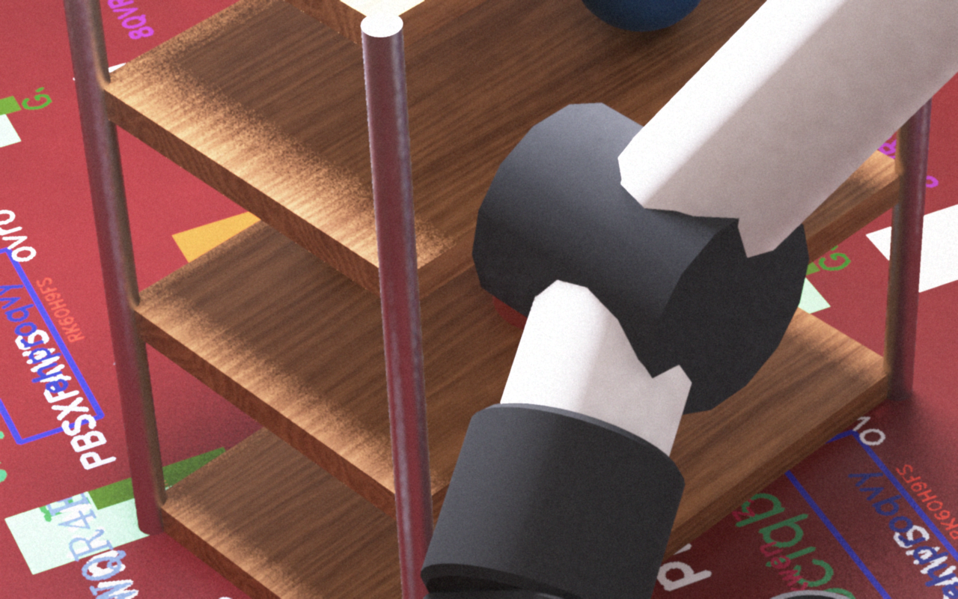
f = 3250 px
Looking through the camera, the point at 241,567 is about one hundred sixty centimetres away.
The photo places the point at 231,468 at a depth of one hundred sixty-five centimetres.
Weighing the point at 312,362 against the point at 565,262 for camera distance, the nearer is the point at 565,262.
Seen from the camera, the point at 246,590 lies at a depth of one hundred sixty centimetres.
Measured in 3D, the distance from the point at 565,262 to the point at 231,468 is sixty-one centimetres.
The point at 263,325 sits one hundred fifty-four centimetres from the camera.
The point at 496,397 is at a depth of one hundred forty-nine centimetres.
